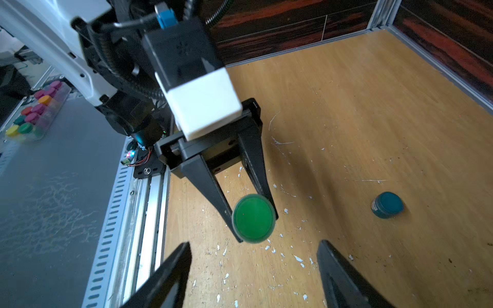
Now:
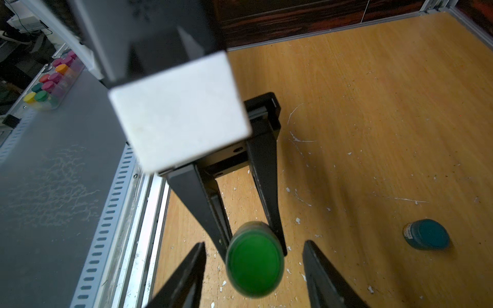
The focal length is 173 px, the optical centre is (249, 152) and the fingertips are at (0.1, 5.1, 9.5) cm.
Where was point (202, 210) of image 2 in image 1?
[209, 189]
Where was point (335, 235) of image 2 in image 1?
[317, 218]
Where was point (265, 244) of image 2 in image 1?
[260, 204]
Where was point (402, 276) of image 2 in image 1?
[374, 242]
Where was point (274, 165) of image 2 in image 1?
[261, 152]
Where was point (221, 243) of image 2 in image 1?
[226, 213]
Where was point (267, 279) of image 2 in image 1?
[264, 229]
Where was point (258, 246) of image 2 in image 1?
[255, 206]
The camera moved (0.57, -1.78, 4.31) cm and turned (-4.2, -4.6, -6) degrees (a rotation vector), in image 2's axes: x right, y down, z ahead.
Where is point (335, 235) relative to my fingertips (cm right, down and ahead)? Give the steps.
Match in image 1: (317, 218)
Lens distortion: small
Without the rotation = (317, 218) rotated by (4.2, 4.6, 6) degrees = (325, 213)
Parallax in y = 213 - 235 = -22 px
Pixels from centre = 213 - 152 = 61 px
Depth = (focal length * move down - pixels from centre * move ahead) / parallax = (173 * (-1.78) - 61 * 4.31) / (-22) = (-307.94 - 262.91) / (-22) = -570.85 / (-22) = 25.9 cm
Right of the camera ~ 12.9 cm
Down from the camera ~ 11.7 cm
From the fingertips = (right, down, depth) - fingertips = (12.9, 11.7, 25.9) - (0.1, 5.1, 9.5) = (12.8, 6.6, 16.4) cm
Between the fingers? no
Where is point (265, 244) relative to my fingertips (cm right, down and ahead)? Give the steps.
Match in image 1: (260, 204)
Lens distortion: small
Without the rotation = (260, 204) rotated by (4.2, 4.6, 6) degrees = (269, 192)
Parallax in y = 192 - 244 = -52 px
Pixels from centre = 192 - 152 = 40 px
Depth = (focal length * move down - pixels from centre * move ahead) / parallax = (173 * (-1.78) - 40 * 4.31) / (-52) = (-307.94 - 172.4) / (-52) = -480.34 / (-52) = 9.2 cm
Right of the camera ~ 0.8 cm
Down from the camera ~ 4.6 cm
From the fingertips = (right, down, depth) - fingertips = (0.8, 4.6, 9.2) - (0.1, 5.1, 9.5) = (0.7, -0.5, -0.3) cm
Between the fingers? yes
